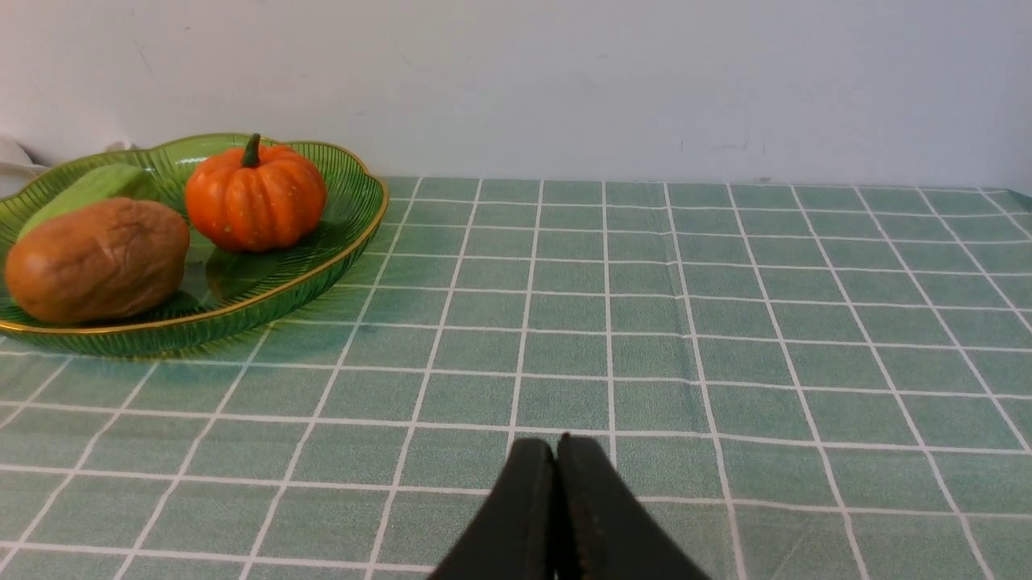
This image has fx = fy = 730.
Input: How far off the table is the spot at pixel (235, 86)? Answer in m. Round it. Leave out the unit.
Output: 0.07
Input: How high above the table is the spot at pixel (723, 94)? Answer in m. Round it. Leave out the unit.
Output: 0.07
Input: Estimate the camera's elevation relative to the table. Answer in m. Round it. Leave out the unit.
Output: 0.24
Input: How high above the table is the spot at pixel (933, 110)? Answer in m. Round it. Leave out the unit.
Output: 0.06
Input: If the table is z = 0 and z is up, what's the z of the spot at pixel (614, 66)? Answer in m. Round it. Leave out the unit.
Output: 0.09
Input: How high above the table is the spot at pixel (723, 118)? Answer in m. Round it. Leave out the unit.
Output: 0.05
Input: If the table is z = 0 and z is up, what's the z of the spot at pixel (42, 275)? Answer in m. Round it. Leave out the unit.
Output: 0.05
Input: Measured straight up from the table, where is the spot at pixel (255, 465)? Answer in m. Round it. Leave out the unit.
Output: 0.00
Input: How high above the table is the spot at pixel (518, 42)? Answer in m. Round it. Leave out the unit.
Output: 0.11
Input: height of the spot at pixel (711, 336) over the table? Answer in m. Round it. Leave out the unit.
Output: 0.00
